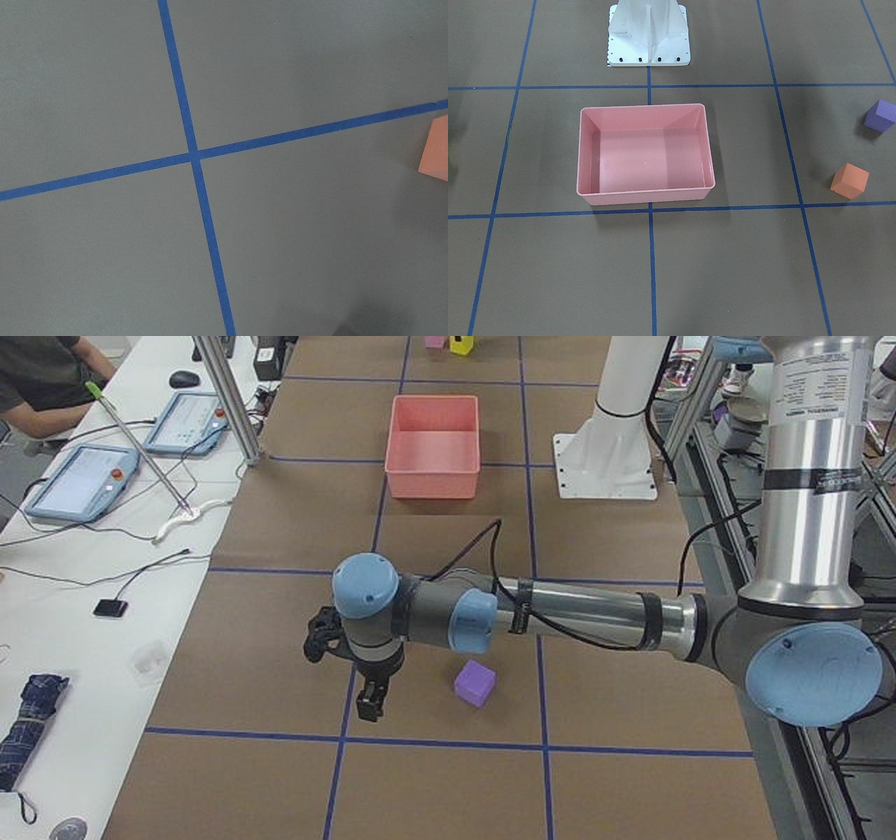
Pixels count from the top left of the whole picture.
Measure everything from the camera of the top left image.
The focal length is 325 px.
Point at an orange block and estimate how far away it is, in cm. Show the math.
Pixel: (436, 148)
Endpoints: (432, 120), (432, 177)
Size in the image = 177 − 120 = 57 px
Actual size ≈ 6.3 cm
Distance = focal length × actual size / size in the image = 325 × 6.3 / 57 = 35.9 cm
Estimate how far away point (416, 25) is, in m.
0.354
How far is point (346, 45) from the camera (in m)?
0.353
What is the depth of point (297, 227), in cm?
35.1
